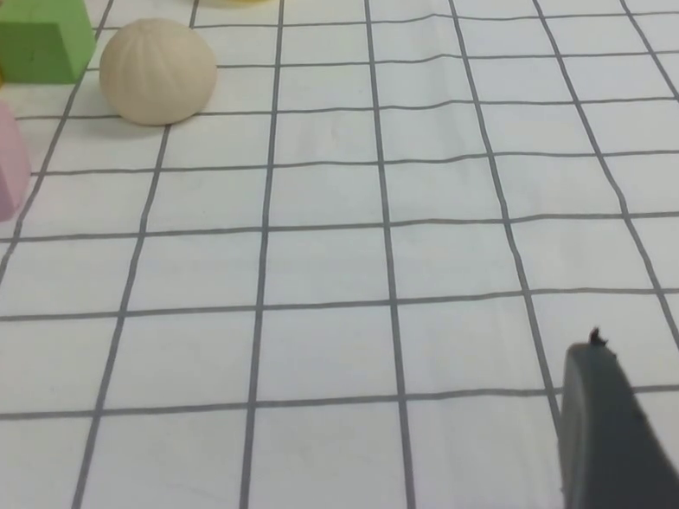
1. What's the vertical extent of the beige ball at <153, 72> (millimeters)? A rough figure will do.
38
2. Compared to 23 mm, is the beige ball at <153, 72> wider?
yes
